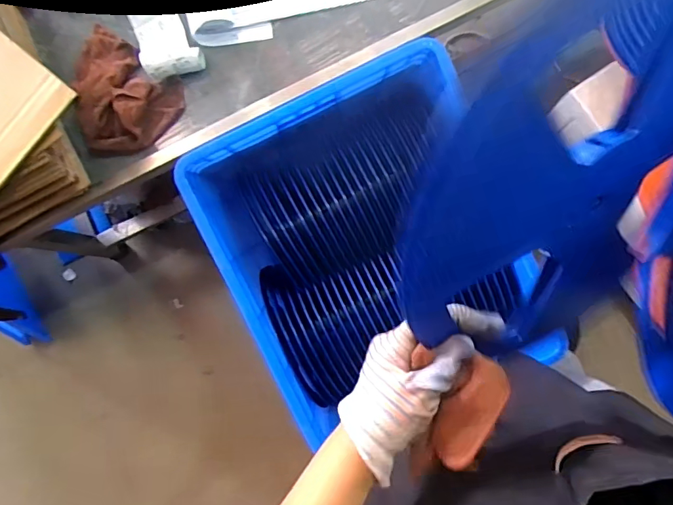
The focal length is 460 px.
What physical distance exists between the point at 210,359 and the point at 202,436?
0.257 m

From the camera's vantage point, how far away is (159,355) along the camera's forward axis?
1.251m

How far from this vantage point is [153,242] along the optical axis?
3.991 feet

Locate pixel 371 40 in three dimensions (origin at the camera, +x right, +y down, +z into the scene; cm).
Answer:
(6.3, -38.2, 83.4)

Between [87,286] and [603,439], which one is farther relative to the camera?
[87,286]

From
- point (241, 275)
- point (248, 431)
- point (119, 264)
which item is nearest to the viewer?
point (241, 275)

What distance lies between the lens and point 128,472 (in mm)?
1356

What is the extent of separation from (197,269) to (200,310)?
0.383ft

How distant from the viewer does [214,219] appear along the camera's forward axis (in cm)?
78.5

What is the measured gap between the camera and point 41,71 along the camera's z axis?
70.0cm

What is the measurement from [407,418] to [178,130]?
26.45 inches

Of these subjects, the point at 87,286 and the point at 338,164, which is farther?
the point at 87,286

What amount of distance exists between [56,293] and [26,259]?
0.117m

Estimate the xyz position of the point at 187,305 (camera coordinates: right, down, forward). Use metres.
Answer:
(-0.411, 0.147, 1.272)

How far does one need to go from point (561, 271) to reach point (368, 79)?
525 millimetres

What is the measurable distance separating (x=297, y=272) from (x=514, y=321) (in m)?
0.503

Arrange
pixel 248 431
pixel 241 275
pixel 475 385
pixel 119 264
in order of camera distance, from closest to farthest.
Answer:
pixel 475 385 < pixel 241 275 < pixel 119 264 < pixel 248 431

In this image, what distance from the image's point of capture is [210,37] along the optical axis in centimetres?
80.8

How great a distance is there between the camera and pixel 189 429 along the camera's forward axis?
52.51 inches

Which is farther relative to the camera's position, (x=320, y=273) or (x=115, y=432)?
(x=115, y=432)

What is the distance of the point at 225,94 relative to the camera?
824mm

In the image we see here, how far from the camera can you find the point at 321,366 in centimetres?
85.9

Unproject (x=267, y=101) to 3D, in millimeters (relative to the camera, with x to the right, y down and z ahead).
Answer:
(-124, -272, 836)
